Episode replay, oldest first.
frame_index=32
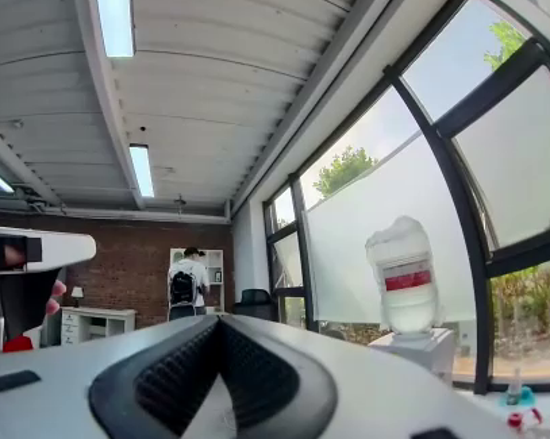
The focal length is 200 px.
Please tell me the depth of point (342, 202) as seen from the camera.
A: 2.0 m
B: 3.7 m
A
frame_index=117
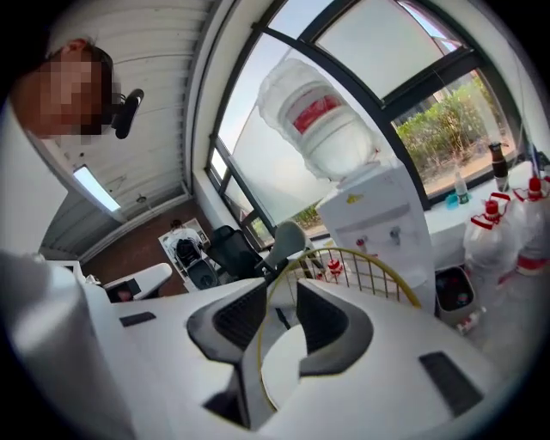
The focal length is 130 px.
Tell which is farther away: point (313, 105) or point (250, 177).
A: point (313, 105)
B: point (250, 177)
B
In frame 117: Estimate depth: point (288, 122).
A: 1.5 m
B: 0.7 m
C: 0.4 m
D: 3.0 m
C
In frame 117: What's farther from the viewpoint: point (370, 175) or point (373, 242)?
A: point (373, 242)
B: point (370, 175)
A
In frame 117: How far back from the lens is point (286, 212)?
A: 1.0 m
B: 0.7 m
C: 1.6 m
C
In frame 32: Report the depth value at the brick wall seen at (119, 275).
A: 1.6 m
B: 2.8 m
B
